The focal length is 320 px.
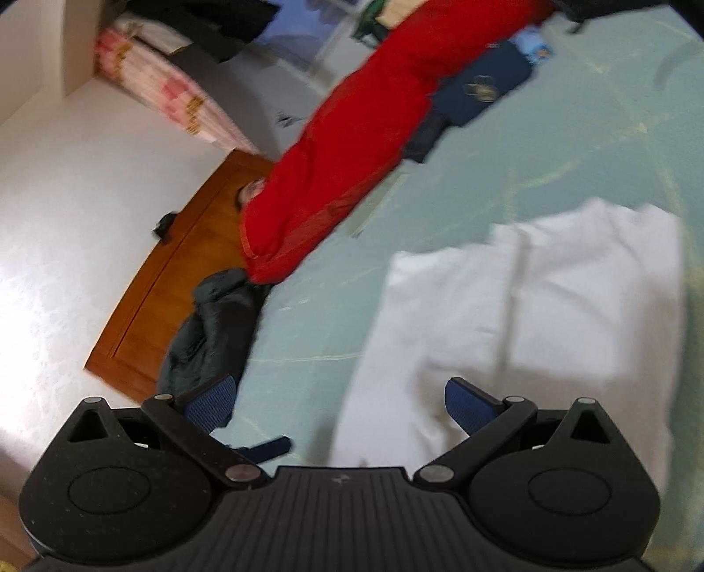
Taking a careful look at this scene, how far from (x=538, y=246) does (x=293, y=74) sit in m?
2.909

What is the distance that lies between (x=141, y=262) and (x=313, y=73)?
6.866 feet

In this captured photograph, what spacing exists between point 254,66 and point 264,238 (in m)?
2.066

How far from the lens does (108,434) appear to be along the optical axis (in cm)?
5.8

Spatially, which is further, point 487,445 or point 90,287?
point 90,287

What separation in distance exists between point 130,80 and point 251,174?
3.592ft

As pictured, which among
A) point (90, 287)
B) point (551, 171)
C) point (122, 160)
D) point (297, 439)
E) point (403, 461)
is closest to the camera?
point (403, 461)

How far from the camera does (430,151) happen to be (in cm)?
57.1

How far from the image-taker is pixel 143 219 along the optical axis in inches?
55.35

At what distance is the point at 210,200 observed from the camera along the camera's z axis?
61.73 inches

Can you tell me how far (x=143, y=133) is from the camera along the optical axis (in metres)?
1.493

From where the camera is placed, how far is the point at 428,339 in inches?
9.57

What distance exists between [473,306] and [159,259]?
1.496 m

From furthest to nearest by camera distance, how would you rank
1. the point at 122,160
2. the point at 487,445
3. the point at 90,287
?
the point at 122,160, the point at 90,287, the point at 487,445

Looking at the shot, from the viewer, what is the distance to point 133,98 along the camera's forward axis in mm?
1487

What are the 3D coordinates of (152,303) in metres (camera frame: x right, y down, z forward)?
(-0.827, 0.001, 1.288)

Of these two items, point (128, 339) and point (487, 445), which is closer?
point (487, 445)

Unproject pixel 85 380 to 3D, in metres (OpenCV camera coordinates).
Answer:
(-1.109, 0.338, 1.086)

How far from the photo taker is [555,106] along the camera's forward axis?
0.277 m

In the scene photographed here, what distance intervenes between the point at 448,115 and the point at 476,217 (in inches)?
12.16

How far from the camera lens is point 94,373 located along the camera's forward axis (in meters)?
1.088

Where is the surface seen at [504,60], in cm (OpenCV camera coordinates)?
(26.1, -38.5, 36.5)

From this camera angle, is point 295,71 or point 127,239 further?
point 295,71
